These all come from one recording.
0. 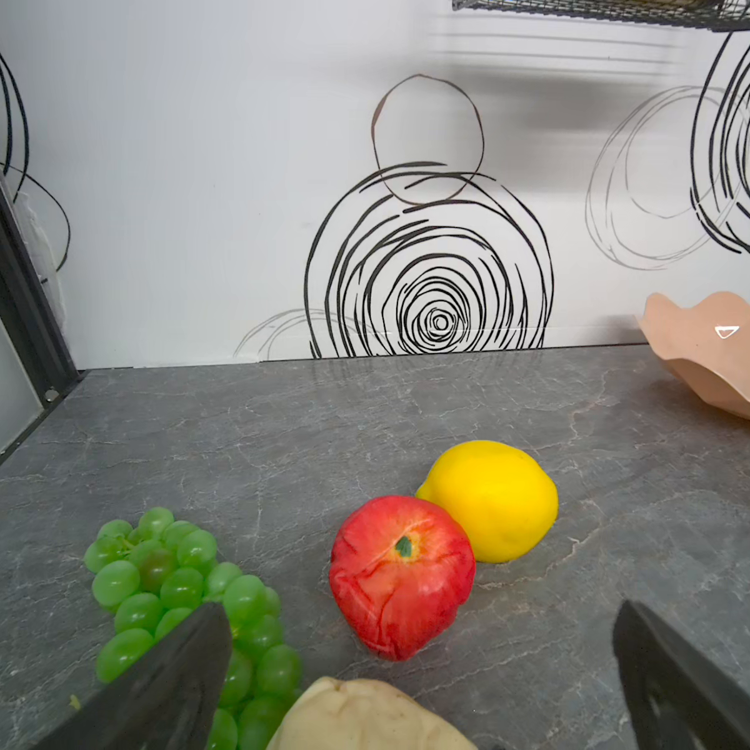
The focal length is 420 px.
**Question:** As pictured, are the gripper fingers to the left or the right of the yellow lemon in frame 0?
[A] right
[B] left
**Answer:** B

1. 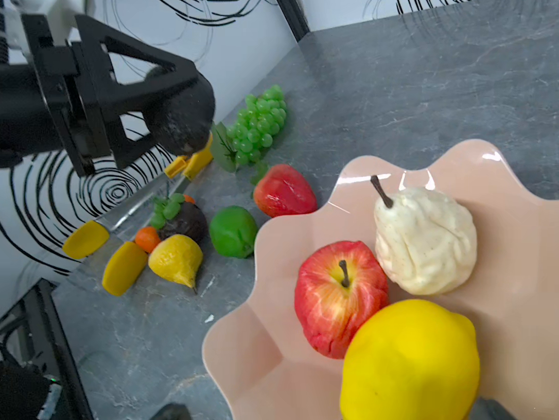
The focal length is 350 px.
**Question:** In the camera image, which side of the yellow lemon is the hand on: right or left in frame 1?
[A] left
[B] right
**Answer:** A

